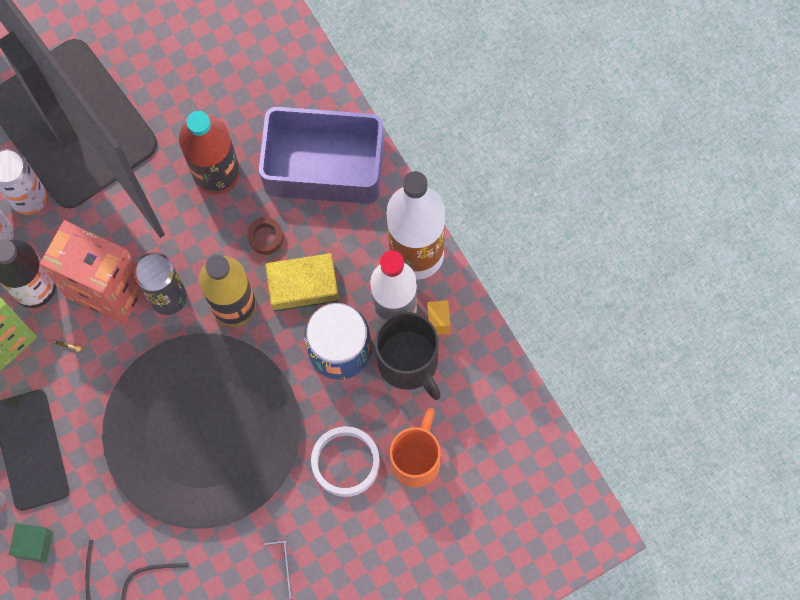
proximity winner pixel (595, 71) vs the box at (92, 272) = the box at (92, 272)
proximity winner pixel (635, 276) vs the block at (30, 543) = the block at (30, 543)
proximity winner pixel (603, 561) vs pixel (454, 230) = pixel (603, 561)
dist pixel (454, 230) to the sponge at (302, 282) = 0.84 m
